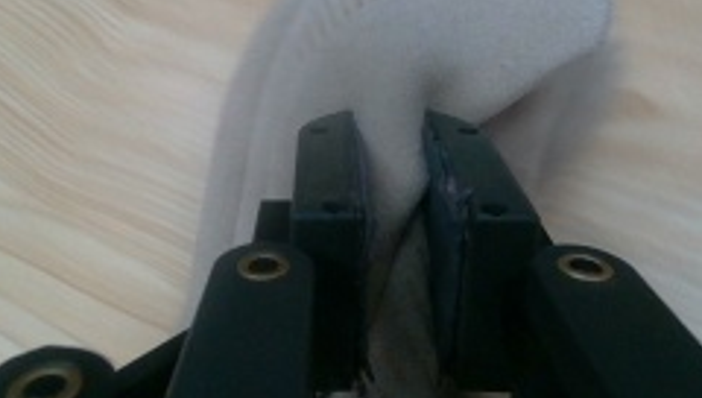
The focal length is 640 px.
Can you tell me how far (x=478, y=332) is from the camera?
8.2cm

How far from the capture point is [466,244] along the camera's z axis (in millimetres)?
79

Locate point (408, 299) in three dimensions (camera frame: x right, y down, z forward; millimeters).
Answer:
(9, 15, 100)

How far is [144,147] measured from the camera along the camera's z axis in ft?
0.55

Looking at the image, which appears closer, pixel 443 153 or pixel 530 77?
pixel 443 153

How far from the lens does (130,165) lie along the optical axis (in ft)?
0.54

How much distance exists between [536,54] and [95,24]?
0.428ft

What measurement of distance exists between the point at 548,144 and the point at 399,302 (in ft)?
0.23

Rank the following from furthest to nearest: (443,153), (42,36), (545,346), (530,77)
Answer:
1. (42,36)
2. (530,77)
3. (443,153)
4. (545,346)

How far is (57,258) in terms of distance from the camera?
0.15m

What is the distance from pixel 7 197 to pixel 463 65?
0.395 ft

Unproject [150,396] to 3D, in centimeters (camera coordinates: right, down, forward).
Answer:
(-2.0, 2.0, 6.5)

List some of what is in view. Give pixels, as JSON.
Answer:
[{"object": "tan glove", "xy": [437, 27]}]

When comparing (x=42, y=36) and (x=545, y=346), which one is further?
(x=42, y=36)

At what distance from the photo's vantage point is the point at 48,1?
195 mm

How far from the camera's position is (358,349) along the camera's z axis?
0.275 feet

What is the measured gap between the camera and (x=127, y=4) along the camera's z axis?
0.19m

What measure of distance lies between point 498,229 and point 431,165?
0.02m
